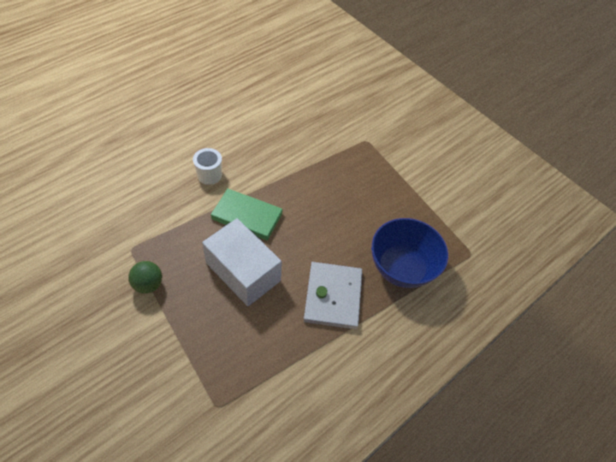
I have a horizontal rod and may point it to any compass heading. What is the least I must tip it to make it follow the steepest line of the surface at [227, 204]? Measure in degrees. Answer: About 0°.
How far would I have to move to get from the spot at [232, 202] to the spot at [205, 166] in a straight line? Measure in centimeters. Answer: About 8 cm.
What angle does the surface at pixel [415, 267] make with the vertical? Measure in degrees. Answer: About 90°.
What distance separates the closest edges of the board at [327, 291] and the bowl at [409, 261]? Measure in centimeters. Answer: About 2 cm.
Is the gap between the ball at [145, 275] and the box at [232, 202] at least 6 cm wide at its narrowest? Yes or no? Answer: Yes.
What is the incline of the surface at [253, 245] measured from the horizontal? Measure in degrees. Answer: About 0°.
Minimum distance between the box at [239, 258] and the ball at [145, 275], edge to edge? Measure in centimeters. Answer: About 5 cm.
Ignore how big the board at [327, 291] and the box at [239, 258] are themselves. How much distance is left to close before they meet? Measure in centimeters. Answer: About 3 cm.
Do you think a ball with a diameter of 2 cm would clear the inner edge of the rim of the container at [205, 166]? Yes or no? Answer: Yes.
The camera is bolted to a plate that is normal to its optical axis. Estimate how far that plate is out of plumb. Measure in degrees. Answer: About 56°.
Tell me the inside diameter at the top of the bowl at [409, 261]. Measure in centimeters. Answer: About 9 cm.
